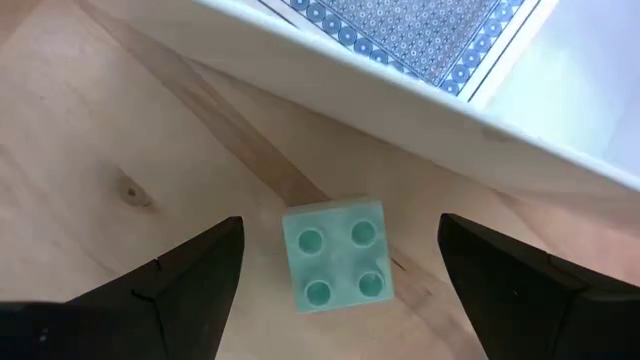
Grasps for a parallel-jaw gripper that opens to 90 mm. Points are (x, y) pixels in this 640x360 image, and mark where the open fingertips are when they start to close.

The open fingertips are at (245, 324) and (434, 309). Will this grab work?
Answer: No

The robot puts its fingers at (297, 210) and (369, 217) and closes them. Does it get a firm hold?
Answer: No

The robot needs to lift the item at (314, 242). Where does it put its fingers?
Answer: [[258, 258], [409, 233]]

